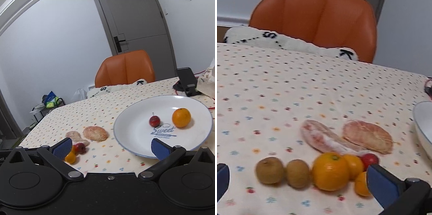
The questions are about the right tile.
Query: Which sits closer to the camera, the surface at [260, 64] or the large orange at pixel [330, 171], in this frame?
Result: large orange at pixel [330, 171]
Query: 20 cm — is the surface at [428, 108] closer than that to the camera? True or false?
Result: False
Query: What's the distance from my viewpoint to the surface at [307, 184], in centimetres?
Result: 22.7
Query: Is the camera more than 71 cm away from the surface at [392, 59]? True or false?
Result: True
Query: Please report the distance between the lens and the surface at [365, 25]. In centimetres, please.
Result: 80.6
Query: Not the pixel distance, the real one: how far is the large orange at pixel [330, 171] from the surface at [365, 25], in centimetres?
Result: 70.2
